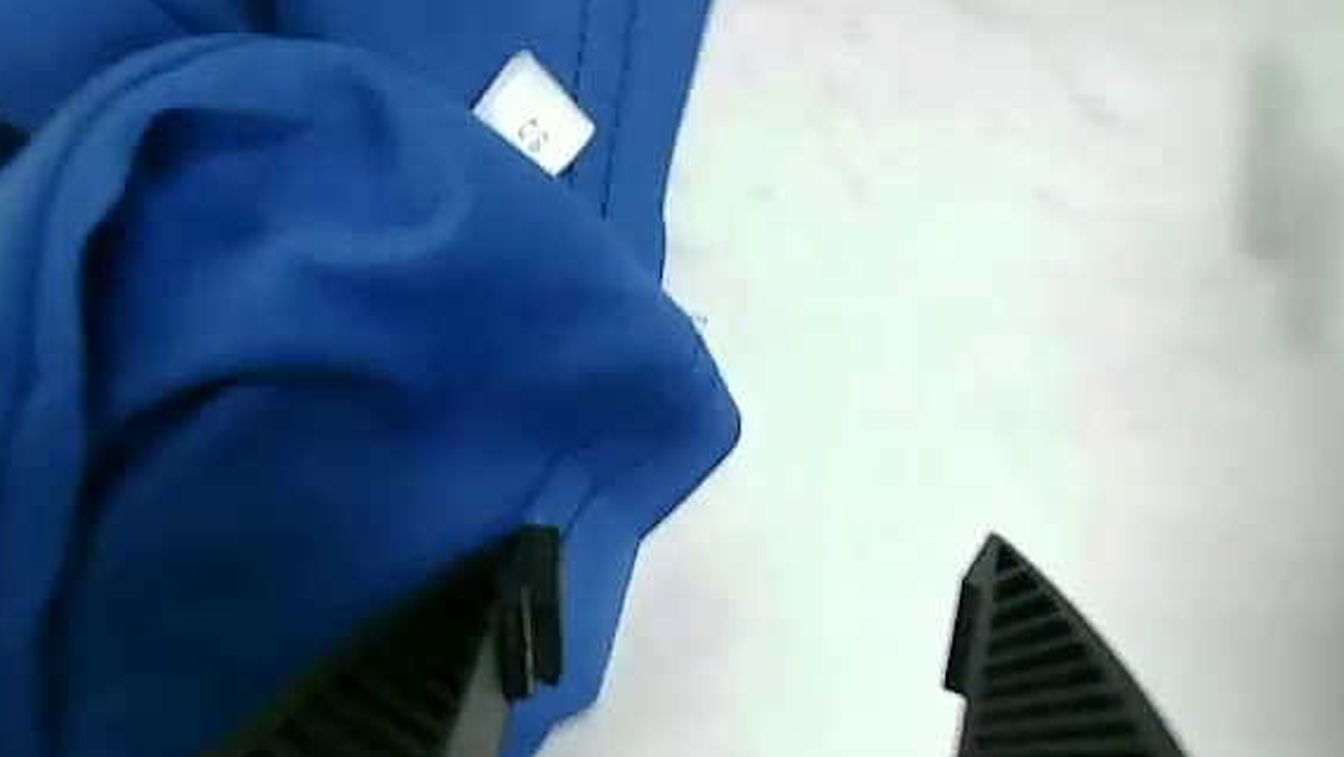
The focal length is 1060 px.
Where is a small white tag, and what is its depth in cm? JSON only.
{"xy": [534, 109], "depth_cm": 16.3}
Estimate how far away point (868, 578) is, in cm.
20.4
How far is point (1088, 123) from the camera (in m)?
0.173
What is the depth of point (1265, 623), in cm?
20.8
